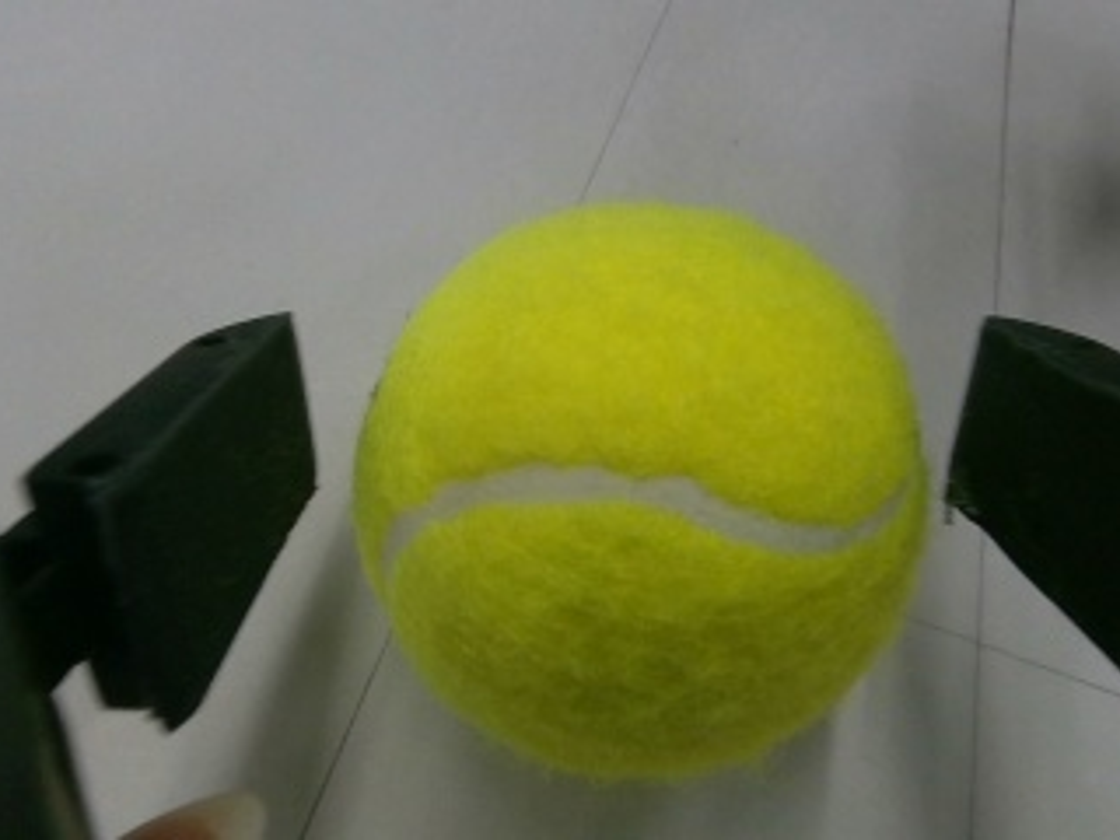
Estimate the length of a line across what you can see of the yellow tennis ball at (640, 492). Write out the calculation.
Physical span ≈ 5.7 cm
Edges: (626, 208), (654, 774)
Apparent span = √((654 - 626)² + (774 - 208)²) = 567 px
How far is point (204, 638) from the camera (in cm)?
7.4
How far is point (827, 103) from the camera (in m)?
0.192
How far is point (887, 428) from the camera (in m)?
0.073
